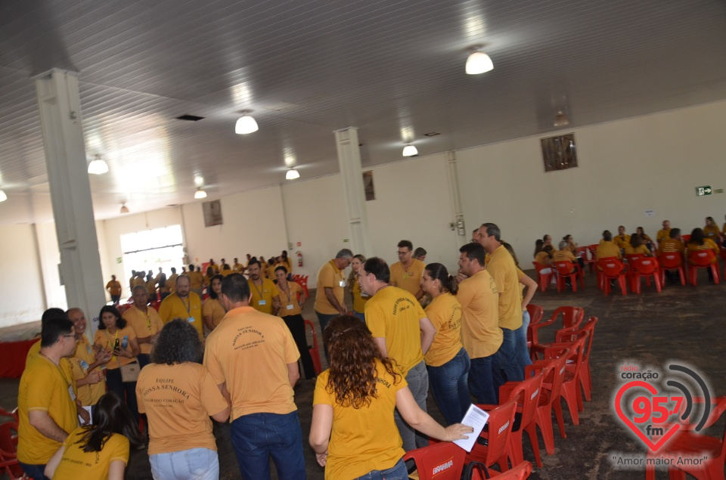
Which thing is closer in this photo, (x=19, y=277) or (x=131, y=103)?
(x=131, y=103)

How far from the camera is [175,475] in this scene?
2.69 meters

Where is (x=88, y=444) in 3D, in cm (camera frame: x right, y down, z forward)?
(-123, 91, 238)

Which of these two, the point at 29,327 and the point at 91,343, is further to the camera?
the point at 29,327

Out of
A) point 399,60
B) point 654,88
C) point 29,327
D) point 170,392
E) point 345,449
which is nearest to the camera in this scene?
point 345,449

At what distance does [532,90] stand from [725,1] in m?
3.49

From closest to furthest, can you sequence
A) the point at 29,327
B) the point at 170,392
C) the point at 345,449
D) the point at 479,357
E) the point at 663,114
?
the point at 345,449, the point at 170,392, the point at 479,357, the point at 663,114, the point at 29,327

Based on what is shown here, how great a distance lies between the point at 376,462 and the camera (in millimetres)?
2227

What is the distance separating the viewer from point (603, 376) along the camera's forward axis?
5.62 m

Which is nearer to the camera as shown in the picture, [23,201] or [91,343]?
[91,343]

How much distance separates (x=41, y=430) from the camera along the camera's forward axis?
9.44 feet

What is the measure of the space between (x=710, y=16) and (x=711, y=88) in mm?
5520

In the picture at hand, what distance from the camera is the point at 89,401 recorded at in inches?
167

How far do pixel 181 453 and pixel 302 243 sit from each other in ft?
54.7

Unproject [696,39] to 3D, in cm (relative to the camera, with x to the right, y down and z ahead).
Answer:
(459, -276, 735)

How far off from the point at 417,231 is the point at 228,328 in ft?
47.5

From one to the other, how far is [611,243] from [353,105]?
19.2 feet

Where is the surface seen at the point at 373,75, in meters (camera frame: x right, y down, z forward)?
(0.14, -2.20, 7.11)

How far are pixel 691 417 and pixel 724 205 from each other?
11.8 metres

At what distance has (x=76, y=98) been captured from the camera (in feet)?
18.4

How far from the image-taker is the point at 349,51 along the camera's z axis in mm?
6047

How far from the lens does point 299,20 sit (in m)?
5.02

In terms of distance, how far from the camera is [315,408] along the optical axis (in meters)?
2.23
